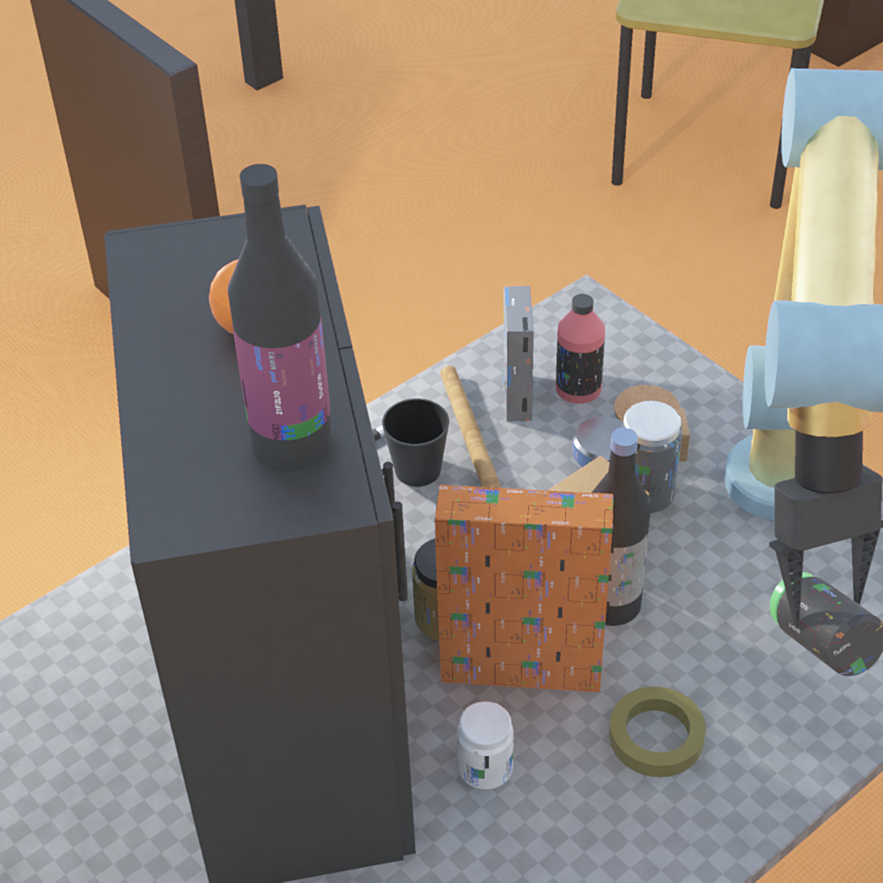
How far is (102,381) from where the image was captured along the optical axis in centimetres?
348.5

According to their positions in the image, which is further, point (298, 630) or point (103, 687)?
point (103, 687)

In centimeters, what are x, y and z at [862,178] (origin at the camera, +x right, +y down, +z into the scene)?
(44.1, -27.5, 171.4)

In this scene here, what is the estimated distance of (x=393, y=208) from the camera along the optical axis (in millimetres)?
3883

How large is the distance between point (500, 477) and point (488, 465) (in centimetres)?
2.9

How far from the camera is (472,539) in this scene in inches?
71.37

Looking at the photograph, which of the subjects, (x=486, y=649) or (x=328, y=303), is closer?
(x=328, y=303)

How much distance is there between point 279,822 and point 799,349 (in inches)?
28.82

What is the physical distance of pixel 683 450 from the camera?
2.247 meters

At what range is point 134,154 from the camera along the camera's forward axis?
315.2cm

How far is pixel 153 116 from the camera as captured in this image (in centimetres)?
299.8

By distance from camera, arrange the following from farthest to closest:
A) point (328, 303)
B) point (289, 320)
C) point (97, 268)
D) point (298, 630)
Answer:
point (97, 268)
point (328, 303)
point (298, 630)
point (289, 320)

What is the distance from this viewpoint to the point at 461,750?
186.5 centimetres

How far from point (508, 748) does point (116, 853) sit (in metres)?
0.459

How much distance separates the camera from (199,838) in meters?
1.732

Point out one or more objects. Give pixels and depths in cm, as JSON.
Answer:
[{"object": "box", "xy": [518, 353], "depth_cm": 223.2}, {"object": "jar", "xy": [656, 449], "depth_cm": 210.5}]

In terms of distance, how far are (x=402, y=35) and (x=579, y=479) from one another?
2.565m

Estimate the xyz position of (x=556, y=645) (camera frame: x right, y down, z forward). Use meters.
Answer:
(0.136, 0.241, 1.933)
